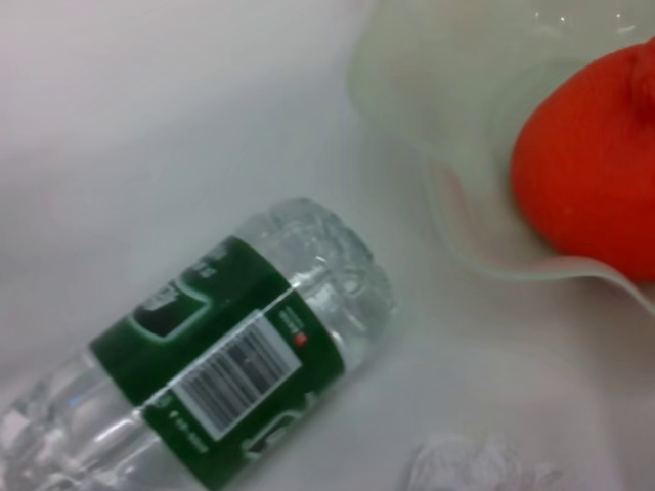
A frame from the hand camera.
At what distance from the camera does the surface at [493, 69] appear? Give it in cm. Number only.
28.4
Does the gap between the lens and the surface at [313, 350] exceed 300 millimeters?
No
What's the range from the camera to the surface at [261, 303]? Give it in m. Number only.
0.175
